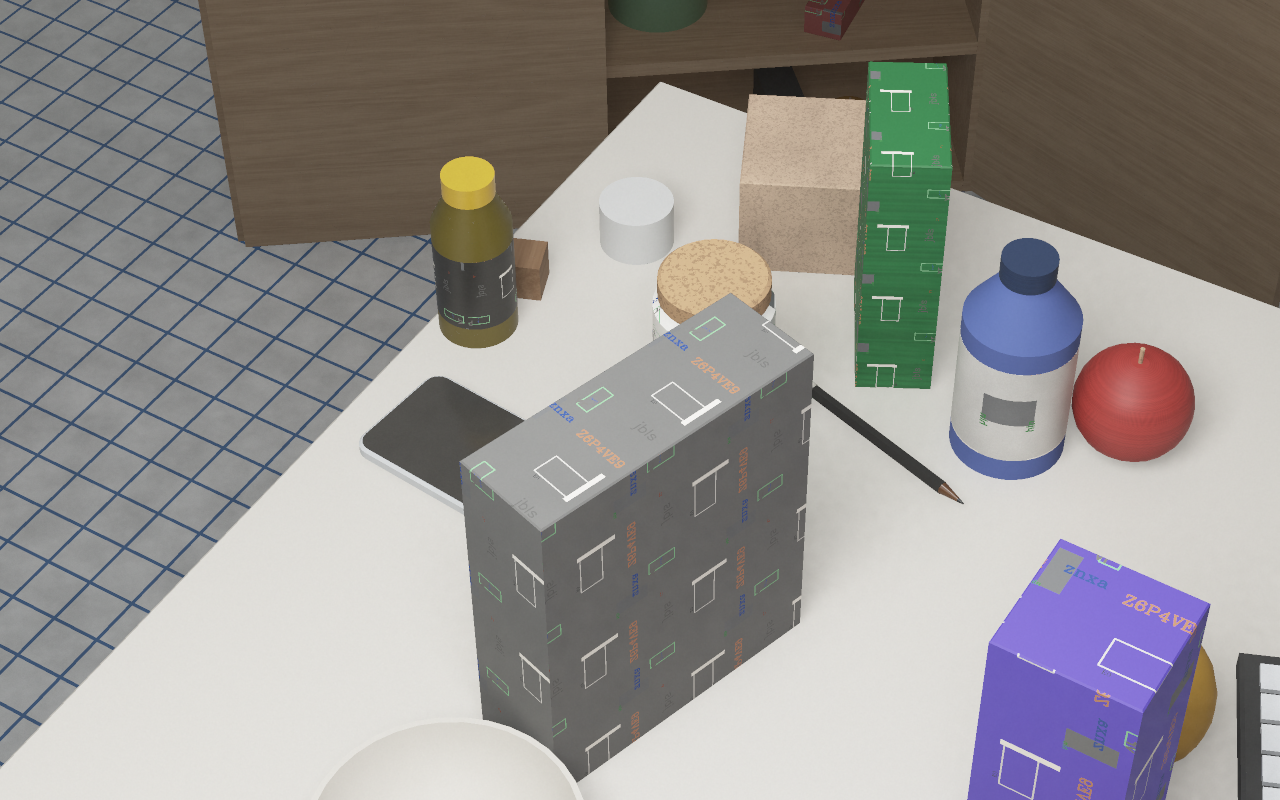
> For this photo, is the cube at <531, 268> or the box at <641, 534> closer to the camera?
The box.
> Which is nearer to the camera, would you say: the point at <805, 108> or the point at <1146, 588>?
The point at <1146, 588>.
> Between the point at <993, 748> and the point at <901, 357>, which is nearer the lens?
The point at <993, 748>.
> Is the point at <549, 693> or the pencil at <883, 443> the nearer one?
The point at <549, 693>.
